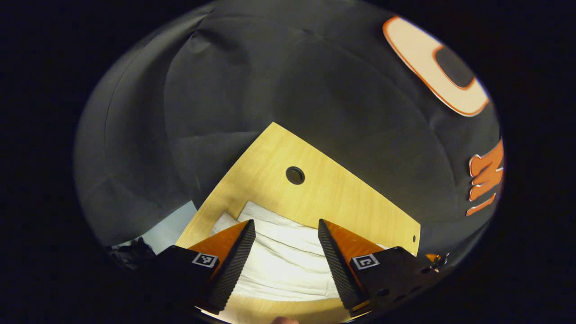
Given pixel (279, 240) and pixel (344, 151), return the one closer to the camera.
Pixel (279, 240) is nearer.
Quick one: pixel (382, 243) nearer the lens than pixel (377, 95)? (yes/no)
no
how far away is pixel (263, 162) from the camera in this shot
It's roughly 0.383 meters from the lens.
camera to pixel (303, 74) distance pls
It's about 0.282 meters away.
